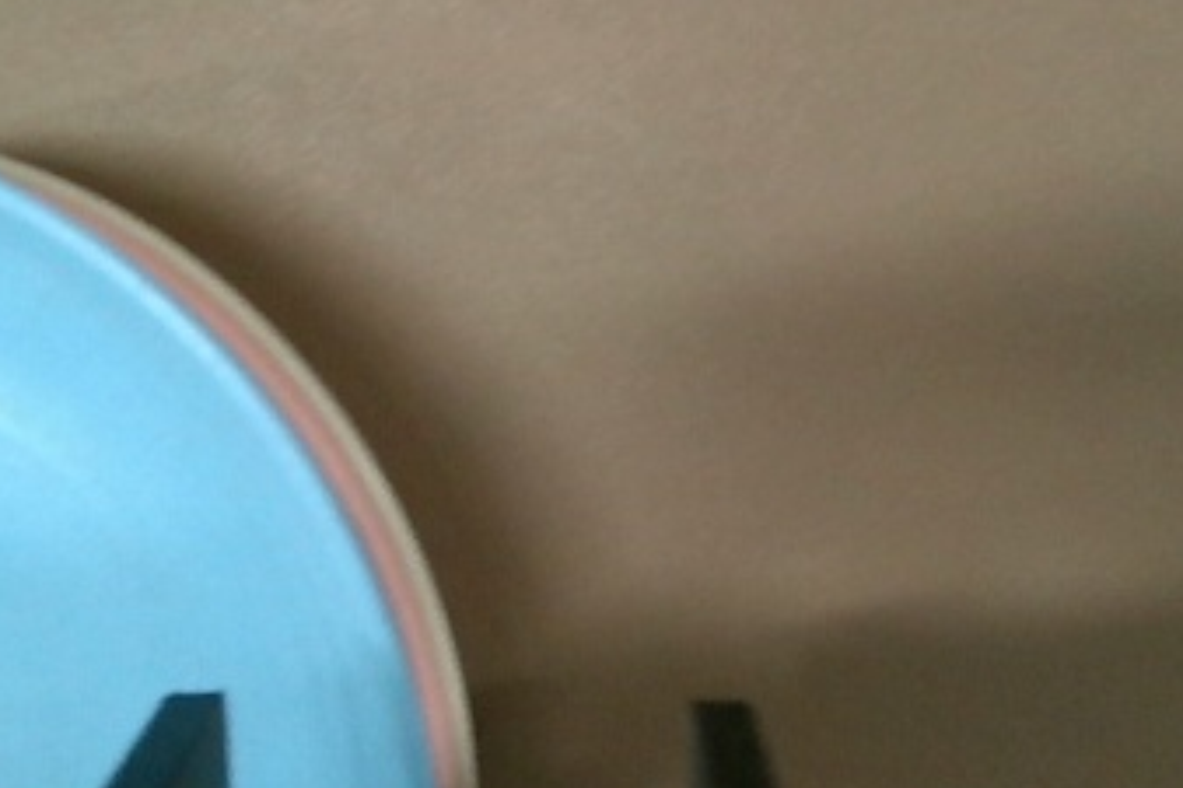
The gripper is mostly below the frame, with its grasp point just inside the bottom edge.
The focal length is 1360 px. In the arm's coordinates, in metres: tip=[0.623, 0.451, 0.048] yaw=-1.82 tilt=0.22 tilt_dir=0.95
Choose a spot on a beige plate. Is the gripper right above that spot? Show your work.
Beige plate: at (449, 733)
Where the gripper would land: (547, 649)
Error right in the image ≈ -0.008 m
Error up in the image ≈ -0.003 m
Image right, in the arm's axes = (cos(yaw), sin(yaw)) = (cos(-1.82), sin(-1.82)) = (-0.247, -0.969)
Image up, in the arm's axes = (-sin(yaw), cos(yaw)) = (0.969, -0.247)
Move = error right × image right + error up × image up = -0.008 × (-0.247, -0.969) + (-0.003) × (0.969, -0.247) = (-0.001, 0.008) m
New position = tip + move = (0.623, 0.451) + (-0.001, 0.008) = (0.622, 0.459) m
Distance to move = √((-0.001)² + 0.008²) = 0.008 m
Lined up (within 0.02 m)? 0.008 < 0.02, so yes
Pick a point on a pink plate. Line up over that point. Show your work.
Pink plate: at (418, 646)
Where the gripper would land: (547, 649)
Error right in the image ≈ -0.012 m
Error up in the image ≈ 0.009 m
Image right, in the arm's axes = (cos(yaw), sin(yaw)) = (cos(-1.82), sin(-1.82)) = (-0.247, -0.969)
Image up, in the arm's axes = (-sin(yaw), cos(yaw)) = (0.969, -0.247)
Move = error right × image right + error up × image up = -0.012 × (-0.247, -0.969) + 0.009 × (0.969, -0.247) = (0.012, 0.009) m
New position = tip + move = (0.623, 0.451) + (0.012, 0.009) = (0.635, 0.460) m
Distance to move = √(0.012² + 0.009²) = 0.015 m
Lined up to begin with (within 0.02 m)? 0.015 < 0.02, so yes
